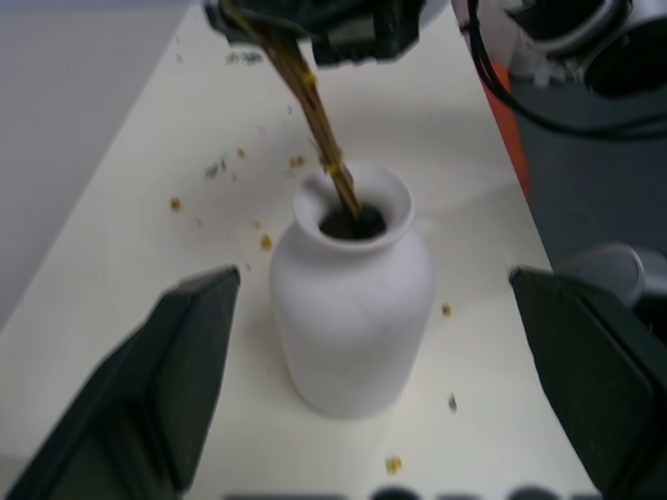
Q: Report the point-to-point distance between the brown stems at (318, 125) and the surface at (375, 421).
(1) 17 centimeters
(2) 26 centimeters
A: (1)
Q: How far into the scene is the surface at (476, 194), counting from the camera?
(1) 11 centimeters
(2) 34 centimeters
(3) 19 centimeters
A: (2)
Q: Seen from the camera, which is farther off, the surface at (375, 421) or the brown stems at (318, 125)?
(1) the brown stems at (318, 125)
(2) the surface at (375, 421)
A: (2)
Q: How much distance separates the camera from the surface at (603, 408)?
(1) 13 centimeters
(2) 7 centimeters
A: (2)
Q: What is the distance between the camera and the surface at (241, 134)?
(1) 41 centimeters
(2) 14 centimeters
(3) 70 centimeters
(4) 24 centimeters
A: (1)
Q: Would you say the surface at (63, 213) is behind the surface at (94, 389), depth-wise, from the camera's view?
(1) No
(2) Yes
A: (2)
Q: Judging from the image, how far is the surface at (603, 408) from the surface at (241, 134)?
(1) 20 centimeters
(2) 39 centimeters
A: (2)
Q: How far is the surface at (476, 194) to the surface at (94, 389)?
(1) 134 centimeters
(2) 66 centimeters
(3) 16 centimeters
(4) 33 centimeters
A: (4)
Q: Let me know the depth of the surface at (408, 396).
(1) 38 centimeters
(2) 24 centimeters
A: (2)
